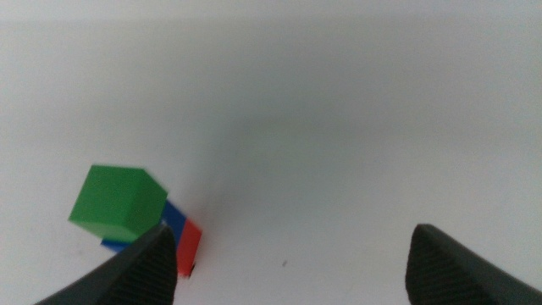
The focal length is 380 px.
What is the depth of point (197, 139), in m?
0.526
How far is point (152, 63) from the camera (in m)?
0.606
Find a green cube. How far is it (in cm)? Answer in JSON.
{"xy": [121, 199], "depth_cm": 29.6}
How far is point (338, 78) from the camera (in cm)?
54.6
